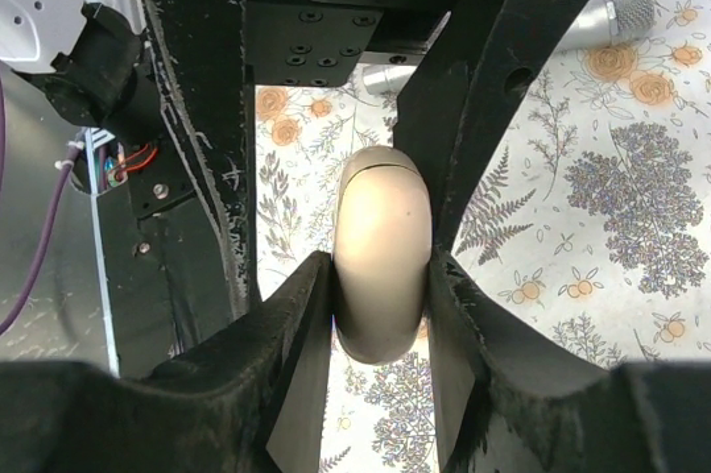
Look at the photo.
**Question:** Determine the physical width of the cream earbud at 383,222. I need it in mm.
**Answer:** around 22 millimeters

